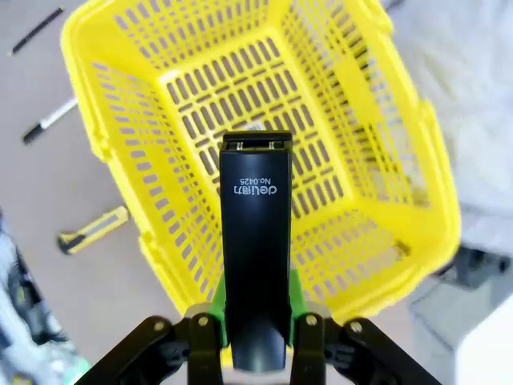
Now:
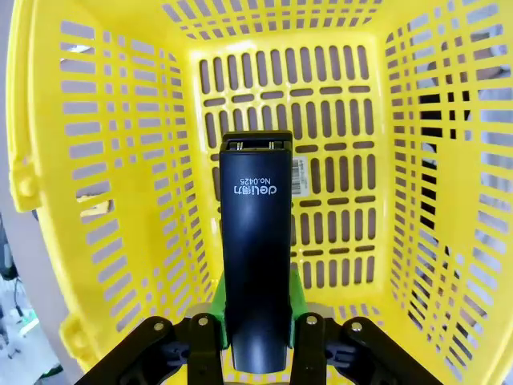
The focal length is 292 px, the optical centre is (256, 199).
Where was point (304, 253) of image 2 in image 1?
hidden
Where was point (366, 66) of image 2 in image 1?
[276, 49]
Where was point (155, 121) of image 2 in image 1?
[153, 123]
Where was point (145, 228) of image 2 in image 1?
[170, 185]
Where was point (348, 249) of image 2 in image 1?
[315, 176]
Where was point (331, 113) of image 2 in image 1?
[265, 87]
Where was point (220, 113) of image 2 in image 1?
[191, 114]
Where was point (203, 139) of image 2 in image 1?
[186, 135]
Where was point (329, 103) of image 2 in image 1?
[261, 82]
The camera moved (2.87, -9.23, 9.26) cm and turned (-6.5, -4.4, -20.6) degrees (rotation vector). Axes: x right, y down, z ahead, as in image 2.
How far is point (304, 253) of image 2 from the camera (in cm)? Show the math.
Same point in image 1: hidden, so can't triangulate
Depth by eye ≈ 29.7 cm
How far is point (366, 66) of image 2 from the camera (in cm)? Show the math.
Same point in image 1: (276, 49)
Lens distortion: too large to triangulate
Depth by eye ≈ 24.5 cm
